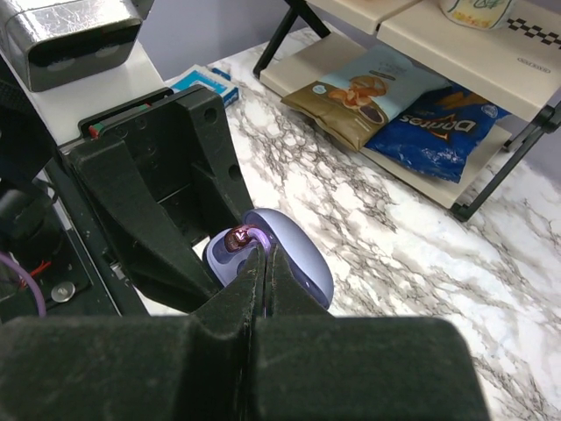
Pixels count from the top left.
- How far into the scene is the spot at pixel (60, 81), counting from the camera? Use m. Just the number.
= 0.14
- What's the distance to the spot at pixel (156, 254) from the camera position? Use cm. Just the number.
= 16
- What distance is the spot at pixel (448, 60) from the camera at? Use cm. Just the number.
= 43
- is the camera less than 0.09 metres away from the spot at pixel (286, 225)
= No
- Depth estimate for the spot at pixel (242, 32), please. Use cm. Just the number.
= 81
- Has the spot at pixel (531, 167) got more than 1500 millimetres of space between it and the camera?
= No
